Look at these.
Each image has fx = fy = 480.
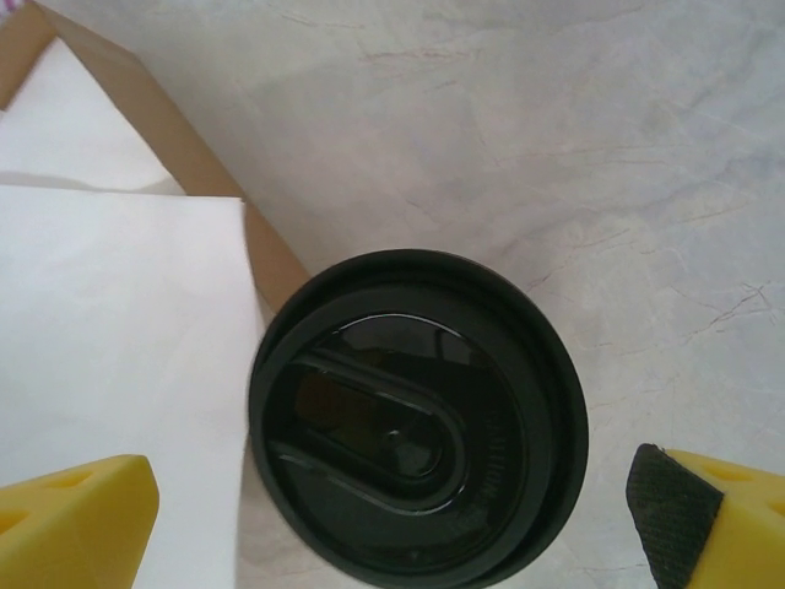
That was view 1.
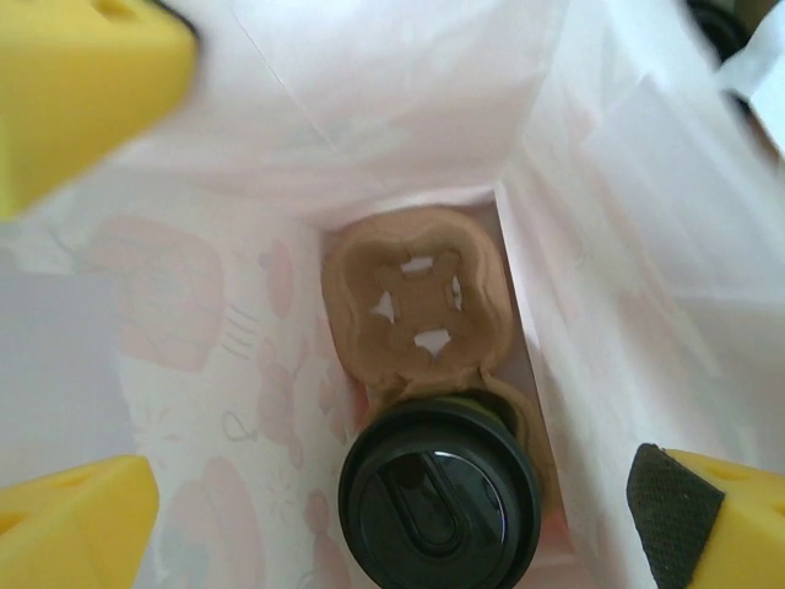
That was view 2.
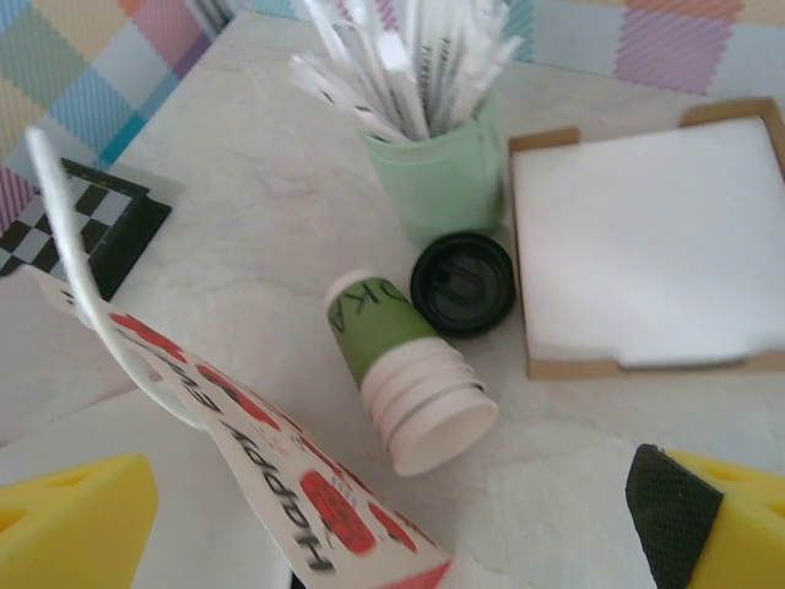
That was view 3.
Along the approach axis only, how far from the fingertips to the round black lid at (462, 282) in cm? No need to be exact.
32
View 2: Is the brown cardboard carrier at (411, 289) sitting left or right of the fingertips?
right
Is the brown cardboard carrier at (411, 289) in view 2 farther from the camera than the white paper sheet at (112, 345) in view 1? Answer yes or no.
yes
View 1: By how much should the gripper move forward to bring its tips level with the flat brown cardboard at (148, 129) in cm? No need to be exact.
16
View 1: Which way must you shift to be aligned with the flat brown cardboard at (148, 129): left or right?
left
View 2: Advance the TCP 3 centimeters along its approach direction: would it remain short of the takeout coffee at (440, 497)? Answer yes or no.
yes
